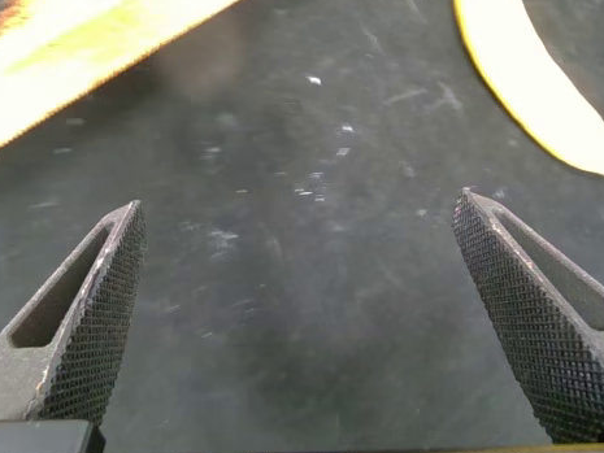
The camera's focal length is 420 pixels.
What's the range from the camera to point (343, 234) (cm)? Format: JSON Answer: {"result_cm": 27}
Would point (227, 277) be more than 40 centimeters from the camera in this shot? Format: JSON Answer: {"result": false}
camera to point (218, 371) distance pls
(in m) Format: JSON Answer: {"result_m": 0.24}
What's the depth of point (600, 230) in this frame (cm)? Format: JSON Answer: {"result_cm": 33}
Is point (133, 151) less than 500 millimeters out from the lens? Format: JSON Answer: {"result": true}
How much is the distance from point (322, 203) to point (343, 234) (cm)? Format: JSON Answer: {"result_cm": 2}
